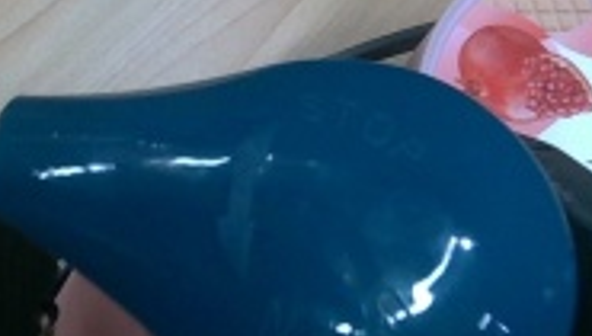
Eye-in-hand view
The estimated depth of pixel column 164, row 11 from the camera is 8.9 in.
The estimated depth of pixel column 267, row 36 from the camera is 9.0 in.
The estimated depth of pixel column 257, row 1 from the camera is 9.2 in.
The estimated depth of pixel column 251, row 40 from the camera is 9.0 in.
